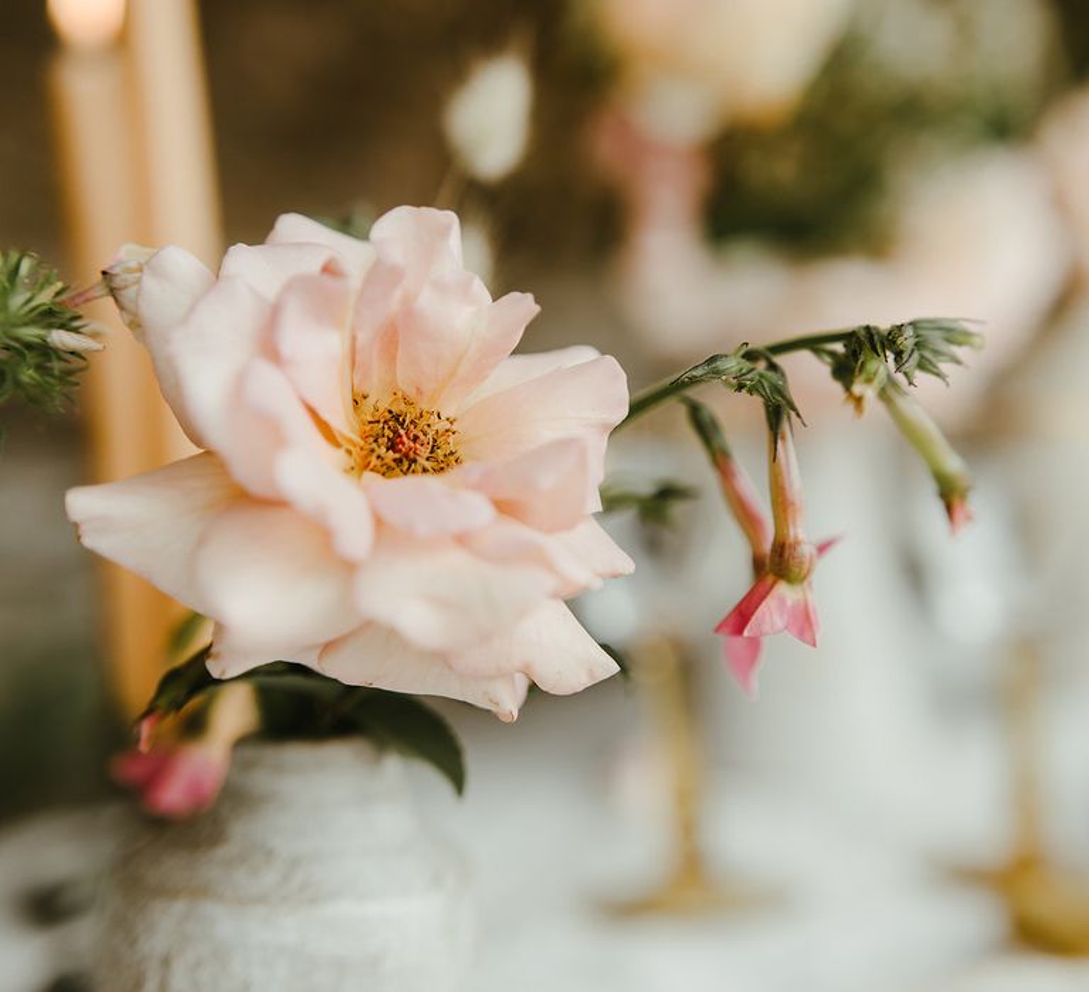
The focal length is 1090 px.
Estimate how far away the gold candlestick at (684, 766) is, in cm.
57.5
